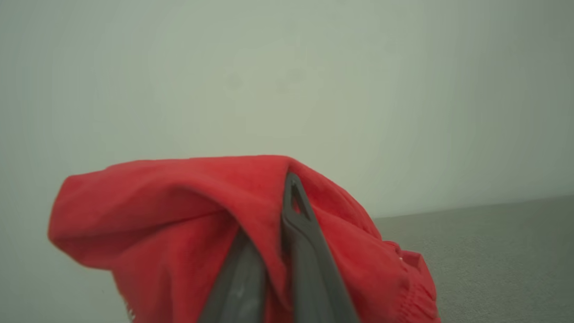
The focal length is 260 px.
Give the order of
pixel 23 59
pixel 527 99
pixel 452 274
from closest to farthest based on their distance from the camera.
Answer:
pixel 452 274 < pixel 23 59 < pixel 527 99

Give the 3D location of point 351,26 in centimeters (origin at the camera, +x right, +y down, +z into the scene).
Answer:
(13.2, -27.3, 52.4)

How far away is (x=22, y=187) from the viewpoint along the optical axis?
1.830ft

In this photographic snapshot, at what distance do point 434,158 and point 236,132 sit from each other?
48.2 cm

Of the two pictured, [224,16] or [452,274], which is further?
[224,16]

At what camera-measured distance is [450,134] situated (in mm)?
606

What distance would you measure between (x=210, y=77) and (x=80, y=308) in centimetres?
72.7

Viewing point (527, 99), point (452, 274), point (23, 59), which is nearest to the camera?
point (452, 274)

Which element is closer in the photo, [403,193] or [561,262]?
[561,262]

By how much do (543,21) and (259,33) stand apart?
2.110 ft

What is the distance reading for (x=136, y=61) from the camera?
1.672ft

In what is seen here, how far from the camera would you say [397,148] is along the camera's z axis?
60.7 centimetres

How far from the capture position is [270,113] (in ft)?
1.846

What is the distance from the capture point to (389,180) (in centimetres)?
62.9

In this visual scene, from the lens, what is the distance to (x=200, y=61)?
1.709 feet

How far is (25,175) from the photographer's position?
1.809ft

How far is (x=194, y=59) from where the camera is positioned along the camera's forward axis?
519mm

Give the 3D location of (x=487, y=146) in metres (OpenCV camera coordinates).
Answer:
(0.506, -0.038, 0.622)

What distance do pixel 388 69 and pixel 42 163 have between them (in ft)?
2.584

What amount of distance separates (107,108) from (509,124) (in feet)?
3.055

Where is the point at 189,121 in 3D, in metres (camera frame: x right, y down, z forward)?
(-0.210, -0.087, 0.553)

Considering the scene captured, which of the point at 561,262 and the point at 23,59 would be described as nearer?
the point at 561,262

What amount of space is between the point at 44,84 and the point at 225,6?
398 millimetres
